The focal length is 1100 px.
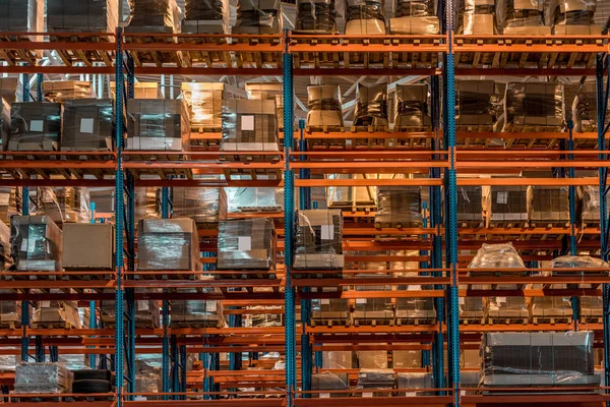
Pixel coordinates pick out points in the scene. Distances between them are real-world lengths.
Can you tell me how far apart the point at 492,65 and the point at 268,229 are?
446cm

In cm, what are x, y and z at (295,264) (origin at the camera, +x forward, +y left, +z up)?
(1566, 14, -86)

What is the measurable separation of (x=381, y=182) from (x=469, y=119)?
9.35 ft

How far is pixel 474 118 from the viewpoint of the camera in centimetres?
1878

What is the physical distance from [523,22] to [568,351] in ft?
17.1

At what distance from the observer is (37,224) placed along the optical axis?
15.9 m

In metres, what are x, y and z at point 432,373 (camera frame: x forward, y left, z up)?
(18.86, -2.20, -2.93)

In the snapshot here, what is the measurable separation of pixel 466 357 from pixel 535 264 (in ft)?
7.91

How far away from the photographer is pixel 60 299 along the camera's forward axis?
1722 cm

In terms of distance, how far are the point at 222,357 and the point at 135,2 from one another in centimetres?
1545

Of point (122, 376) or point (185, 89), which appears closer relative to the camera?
point (122, 376)

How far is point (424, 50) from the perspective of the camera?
1641cm

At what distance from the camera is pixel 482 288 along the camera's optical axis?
65.7 feet

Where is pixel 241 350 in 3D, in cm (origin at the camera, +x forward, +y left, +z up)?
(2072, 120, -278)

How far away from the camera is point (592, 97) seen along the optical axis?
20.4m

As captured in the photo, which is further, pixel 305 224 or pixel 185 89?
pixel 185 89

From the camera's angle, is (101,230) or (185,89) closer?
(101,230)

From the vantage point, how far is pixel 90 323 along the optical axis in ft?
83.2

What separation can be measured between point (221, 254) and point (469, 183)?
3859 mm

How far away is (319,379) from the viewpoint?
701 inches

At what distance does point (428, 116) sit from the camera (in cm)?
1866
